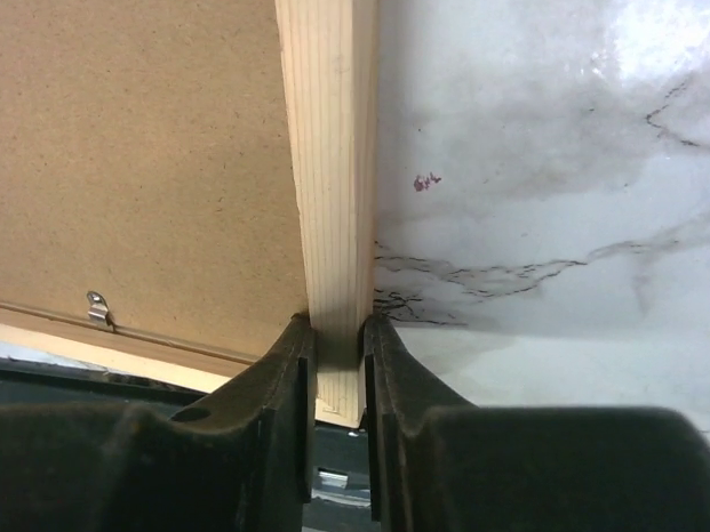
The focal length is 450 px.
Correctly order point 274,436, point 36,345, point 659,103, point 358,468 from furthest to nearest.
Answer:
point 358,468 → point 36,345 → point 659,103 → point 274,436

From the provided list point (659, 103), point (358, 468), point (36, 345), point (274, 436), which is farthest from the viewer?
point (358, 468)

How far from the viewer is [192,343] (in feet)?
0.577

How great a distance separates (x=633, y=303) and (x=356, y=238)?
0.261 feet

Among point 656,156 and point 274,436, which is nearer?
point 274,436

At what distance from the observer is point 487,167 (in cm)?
10.9

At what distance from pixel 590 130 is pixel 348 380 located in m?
0.099

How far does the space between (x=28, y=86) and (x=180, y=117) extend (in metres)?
0.047

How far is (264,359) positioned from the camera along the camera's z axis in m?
0.104

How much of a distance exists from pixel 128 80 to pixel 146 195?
0.114ft

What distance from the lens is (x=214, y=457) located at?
4.6 cm

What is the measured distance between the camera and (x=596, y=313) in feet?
0.420

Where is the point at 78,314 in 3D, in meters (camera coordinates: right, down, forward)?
(-0.115, 0.020, 0.187)

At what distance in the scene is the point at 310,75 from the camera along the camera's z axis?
0.092 m

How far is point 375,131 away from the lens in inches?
4.34

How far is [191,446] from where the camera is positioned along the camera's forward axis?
4.3 cm

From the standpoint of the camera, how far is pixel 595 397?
0.150m

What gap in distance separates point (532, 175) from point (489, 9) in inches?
1.51

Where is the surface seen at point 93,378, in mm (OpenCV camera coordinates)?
(-147, 63, 252)

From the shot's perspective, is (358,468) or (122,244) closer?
(122,244)

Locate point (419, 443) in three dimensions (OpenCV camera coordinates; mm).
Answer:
(6, 16, 40)

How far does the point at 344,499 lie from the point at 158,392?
0.393 feet
